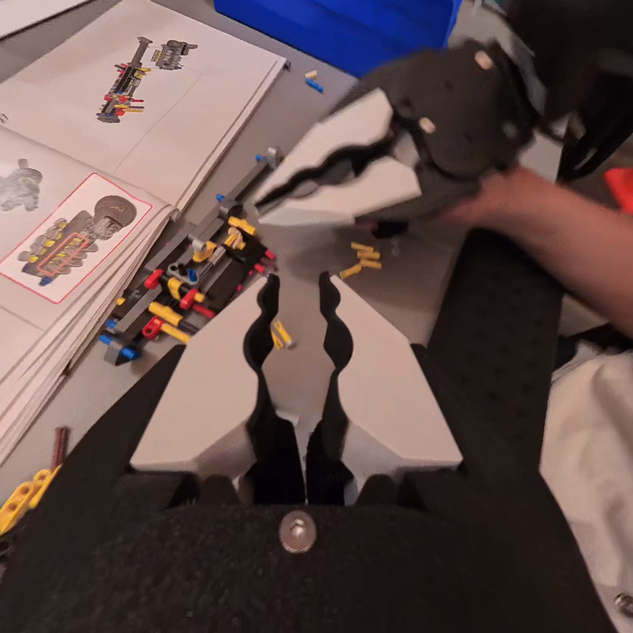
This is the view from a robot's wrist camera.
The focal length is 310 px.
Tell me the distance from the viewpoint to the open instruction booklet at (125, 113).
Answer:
approx. 0.278 m
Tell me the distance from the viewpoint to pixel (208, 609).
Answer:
approx. 0.041 m
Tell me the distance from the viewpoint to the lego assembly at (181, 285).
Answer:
approx. 0.204 m
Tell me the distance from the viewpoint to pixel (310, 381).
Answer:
approx. 0.226 m
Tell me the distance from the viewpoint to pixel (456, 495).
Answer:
approx. 0.060 m
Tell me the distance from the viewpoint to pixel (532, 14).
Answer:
approx. 0.113 m
